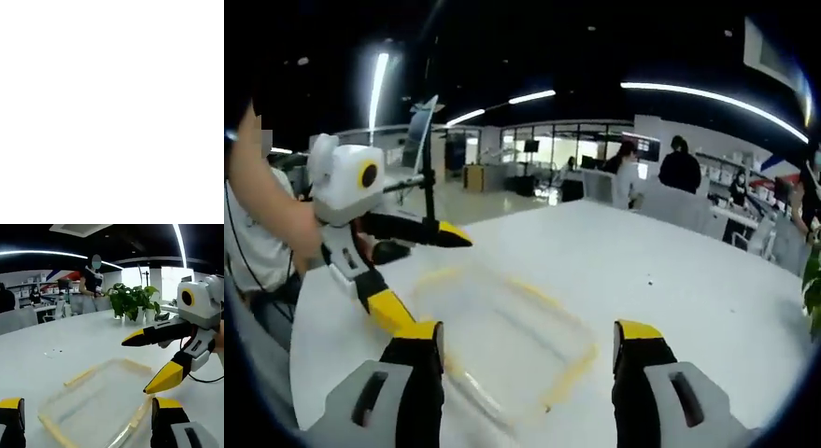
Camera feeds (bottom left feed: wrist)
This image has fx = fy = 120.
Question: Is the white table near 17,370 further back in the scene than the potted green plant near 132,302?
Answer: No.

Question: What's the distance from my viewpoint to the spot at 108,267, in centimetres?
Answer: About 604.8 centimetres.

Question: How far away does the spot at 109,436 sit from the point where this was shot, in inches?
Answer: About 5.6 inches.

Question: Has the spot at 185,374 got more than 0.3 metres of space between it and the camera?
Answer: No.

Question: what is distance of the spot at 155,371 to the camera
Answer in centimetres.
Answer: About 32.2 centimetres.

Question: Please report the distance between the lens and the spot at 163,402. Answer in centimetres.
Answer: About 8.6 centimetres.

